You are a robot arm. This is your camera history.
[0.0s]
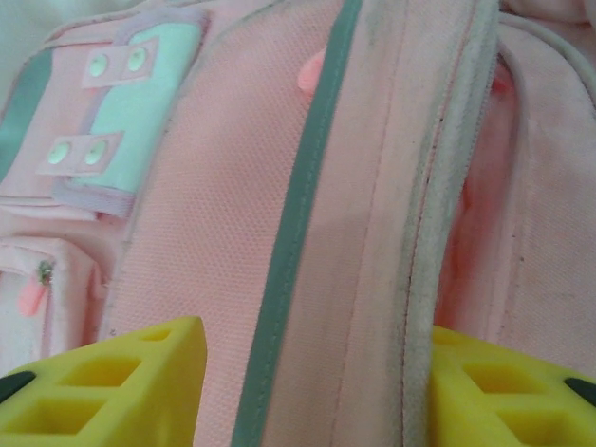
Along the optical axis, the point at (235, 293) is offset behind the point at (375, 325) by 4.7 cm.
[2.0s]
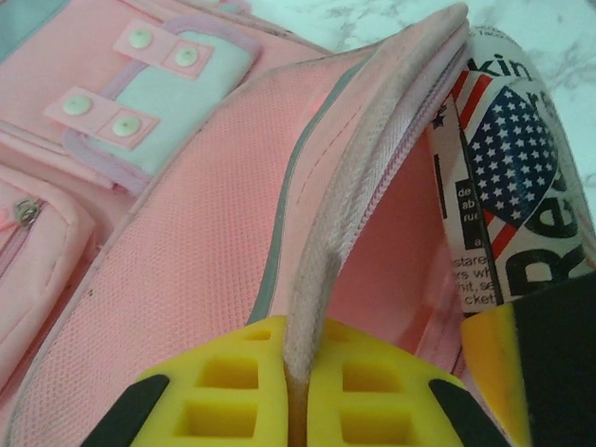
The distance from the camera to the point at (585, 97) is 39.4 cm.
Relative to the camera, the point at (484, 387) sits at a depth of 9.6 cm.
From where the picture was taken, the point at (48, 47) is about 23.1 cm away.
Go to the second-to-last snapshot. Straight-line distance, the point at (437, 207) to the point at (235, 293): 7.4 cm.
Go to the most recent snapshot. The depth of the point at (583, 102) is 39.0 cm.
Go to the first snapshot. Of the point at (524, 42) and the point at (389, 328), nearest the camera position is the point at (389, 328).
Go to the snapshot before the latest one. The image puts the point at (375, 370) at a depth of 7.4 cm.
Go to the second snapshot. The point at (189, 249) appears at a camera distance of 15.8 cm.
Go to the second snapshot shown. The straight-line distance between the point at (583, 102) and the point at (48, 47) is 48.6 cm.
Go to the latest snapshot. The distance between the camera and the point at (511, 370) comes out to 8.8 cm.
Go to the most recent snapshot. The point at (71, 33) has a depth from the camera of 23.5 cm.
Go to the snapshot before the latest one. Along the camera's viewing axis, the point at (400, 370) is 7.1 cm out.
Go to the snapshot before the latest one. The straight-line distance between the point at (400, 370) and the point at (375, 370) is 0.5 cm.
